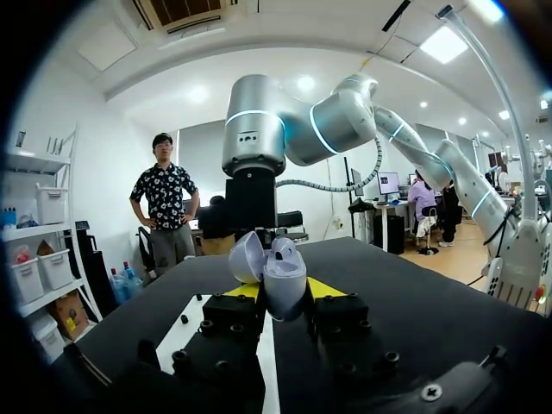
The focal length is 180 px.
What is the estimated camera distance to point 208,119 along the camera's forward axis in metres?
2.61

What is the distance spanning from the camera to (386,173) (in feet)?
7.75

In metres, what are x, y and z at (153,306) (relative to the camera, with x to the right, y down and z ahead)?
(-0.267, 0.196, 0.261)

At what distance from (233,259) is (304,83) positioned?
2.56 meters

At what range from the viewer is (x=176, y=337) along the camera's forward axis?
0.17 metres

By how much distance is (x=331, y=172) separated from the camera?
117.21 inches

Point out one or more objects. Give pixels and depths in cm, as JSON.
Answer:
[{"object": "case", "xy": [274, 274], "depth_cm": 9.6}]

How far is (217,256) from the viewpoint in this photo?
653mm

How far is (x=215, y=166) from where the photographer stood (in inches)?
110.51

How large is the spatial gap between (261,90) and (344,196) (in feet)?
9.69

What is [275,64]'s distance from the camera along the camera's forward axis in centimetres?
155.0

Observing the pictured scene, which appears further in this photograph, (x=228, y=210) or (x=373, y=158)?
(x=373, y=158)

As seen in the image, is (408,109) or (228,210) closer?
(228,210)

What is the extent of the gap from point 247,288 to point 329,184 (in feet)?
9.92

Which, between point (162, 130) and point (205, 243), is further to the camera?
point (162, 130)

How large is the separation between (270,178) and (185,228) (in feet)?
4.32

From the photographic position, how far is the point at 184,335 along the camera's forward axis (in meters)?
0.18

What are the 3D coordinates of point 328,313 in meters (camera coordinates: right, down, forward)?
(0.019, 0.046, 0.070)
